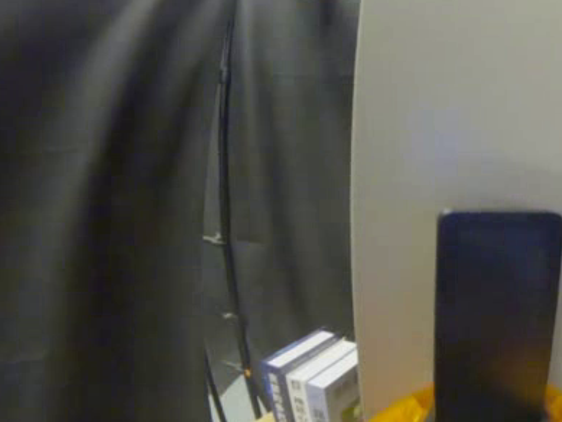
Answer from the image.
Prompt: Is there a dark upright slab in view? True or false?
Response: True

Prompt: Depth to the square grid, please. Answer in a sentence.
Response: This image doesn't seem to have a square grid in it.

